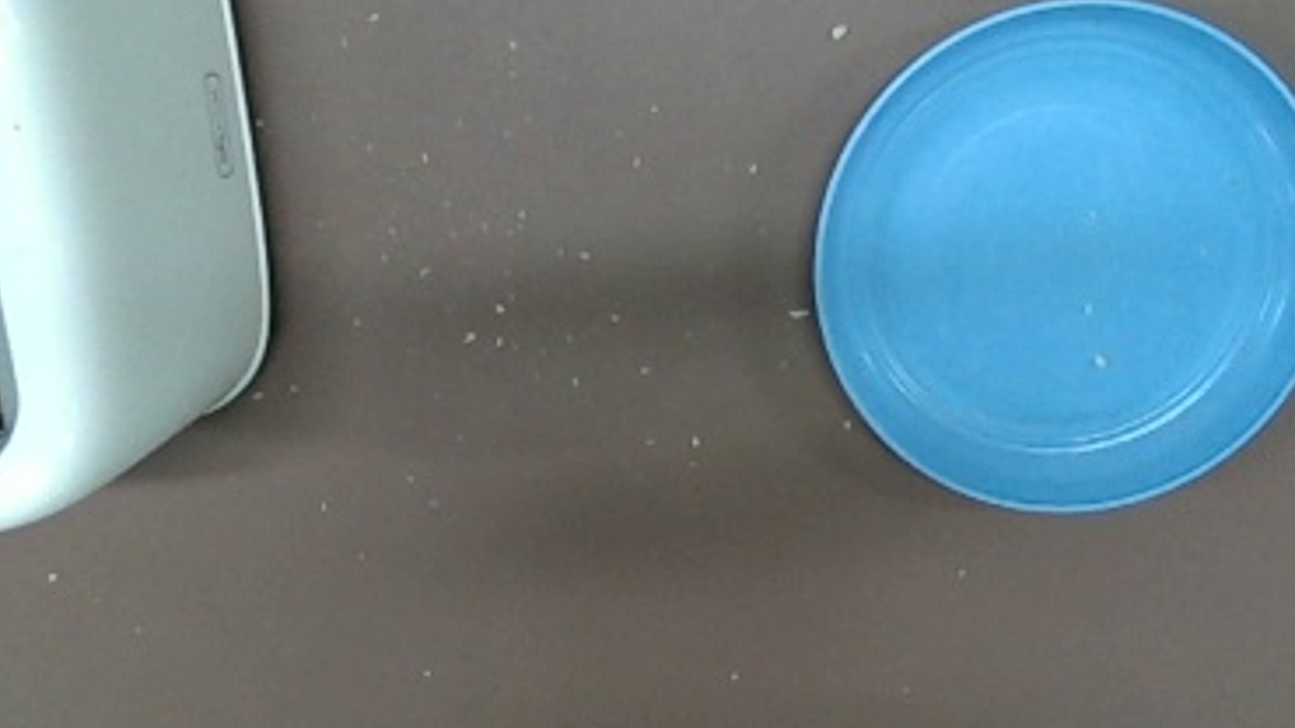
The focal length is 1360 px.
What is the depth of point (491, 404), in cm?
55.8
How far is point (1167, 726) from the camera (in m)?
0.59
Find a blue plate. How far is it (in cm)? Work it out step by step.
Pixel: (1079, 225)
Endpoints: (1078, 1), (1078, 509)
Apparent size = 509 - 1 = 508 px
Physical size ≈ 19.8 cm
Depth = focal length × physical size / apparent size = 1360 × 19.8 / 508 = 53.0 cm
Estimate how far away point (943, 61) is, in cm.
50.5
